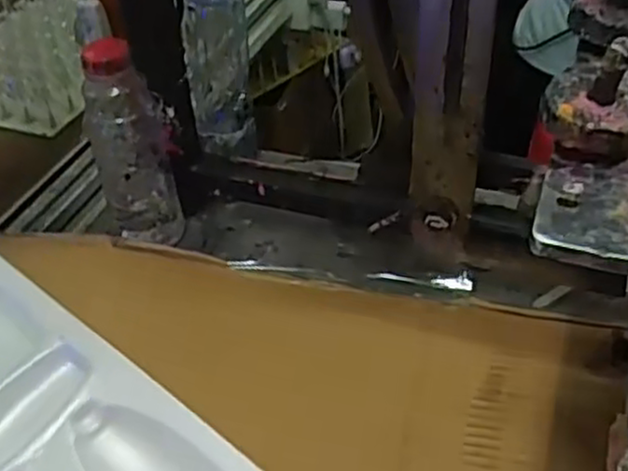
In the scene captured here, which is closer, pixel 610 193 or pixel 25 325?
pixel 610 193

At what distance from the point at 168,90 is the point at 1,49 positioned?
499 mm

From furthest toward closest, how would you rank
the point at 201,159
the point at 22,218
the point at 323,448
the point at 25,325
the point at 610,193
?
1. the point at 22,218
2. the point at 201,159
3. the point at 323,448
4. the point at 25,325
5. the point at 610,193

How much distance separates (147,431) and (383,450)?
0.621 feet

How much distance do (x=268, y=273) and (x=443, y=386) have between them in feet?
0.622

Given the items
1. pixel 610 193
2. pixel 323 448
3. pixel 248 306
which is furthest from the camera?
pixel 248 306

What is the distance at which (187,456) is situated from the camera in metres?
0.375

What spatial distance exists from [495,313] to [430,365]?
0.078 meters

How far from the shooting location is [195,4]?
638 mm

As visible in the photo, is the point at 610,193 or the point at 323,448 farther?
the point at 323,448

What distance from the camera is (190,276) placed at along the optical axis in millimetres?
629

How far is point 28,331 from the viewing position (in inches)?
17.33

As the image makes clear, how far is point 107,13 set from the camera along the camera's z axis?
0.596 m

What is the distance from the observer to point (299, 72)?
57.82 inches

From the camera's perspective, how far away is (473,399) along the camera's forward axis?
21.31 inches

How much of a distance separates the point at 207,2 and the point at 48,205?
31.8cm

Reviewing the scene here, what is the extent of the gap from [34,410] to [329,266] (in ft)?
1.049

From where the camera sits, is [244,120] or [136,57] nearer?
[136,57]

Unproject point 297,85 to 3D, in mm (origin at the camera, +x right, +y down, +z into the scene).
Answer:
(-34, -302, 1471)

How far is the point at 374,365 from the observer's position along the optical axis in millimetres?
564

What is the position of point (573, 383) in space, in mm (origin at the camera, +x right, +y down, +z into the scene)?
(190, 109, 542)

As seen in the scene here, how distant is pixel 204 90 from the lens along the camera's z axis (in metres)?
0.685

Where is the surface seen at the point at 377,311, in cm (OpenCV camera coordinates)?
(5.2, 6.3, 60.9)
